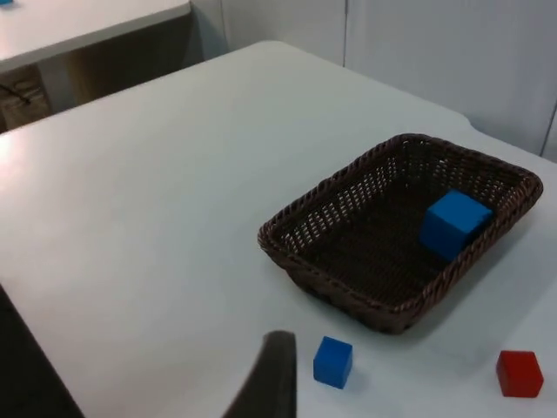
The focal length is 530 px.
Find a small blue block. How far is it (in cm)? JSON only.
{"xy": [332, 362], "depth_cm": 46.2}
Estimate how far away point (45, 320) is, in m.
0.554
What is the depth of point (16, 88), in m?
2.399
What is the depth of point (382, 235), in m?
0.621
